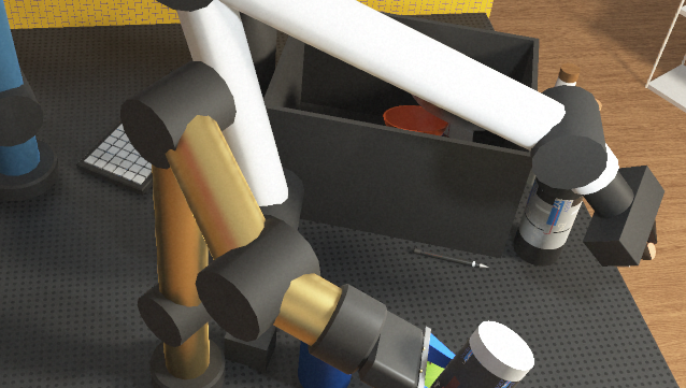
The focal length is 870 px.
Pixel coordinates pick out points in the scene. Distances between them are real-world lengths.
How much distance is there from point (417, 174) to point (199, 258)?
43.4cm

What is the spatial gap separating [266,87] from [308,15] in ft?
1.628

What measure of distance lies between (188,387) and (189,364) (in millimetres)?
36

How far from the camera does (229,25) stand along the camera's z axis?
960 millimetres

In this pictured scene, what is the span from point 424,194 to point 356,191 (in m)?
0.105

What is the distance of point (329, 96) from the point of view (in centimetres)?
160.3

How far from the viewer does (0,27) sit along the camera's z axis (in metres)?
1.200

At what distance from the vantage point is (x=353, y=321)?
75.5 cm

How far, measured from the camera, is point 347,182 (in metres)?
1.339

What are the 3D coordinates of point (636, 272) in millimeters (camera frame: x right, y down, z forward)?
(762, 204, 2291)

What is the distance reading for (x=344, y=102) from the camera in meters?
1.607

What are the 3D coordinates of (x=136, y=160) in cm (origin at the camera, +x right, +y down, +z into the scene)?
(-35.0, -5.6, 145.7)

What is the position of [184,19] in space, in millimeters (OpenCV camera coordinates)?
(-175, -192, 952)

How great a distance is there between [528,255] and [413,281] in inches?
7.55

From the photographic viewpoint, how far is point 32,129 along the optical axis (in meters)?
1.316

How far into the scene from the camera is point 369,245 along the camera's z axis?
138.9cm

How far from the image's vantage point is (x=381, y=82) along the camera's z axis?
5.117ft

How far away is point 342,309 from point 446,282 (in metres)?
0.616
